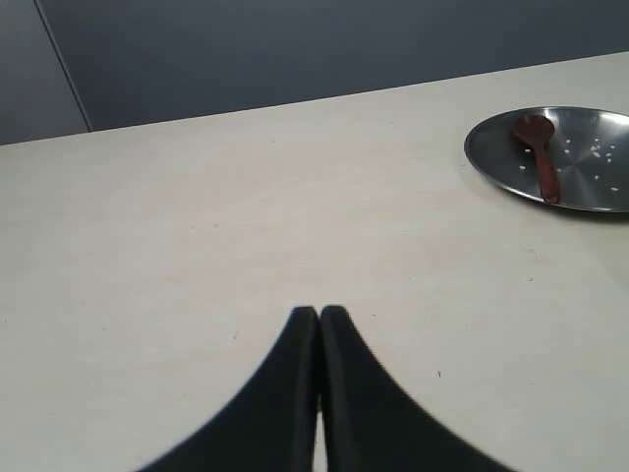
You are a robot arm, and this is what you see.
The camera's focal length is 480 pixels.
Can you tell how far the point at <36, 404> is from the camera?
Looks like 30.7 cm.
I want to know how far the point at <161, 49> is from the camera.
It's 82.4 cm away.
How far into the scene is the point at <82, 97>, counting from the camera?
The point at <82, 97> sits about 85.6 cm away.
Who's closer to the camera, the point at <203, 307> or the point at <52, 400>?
Looks like the point at <52, 400>.
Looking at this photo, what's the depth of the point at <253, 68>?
I'd estimate 85.9 cm.
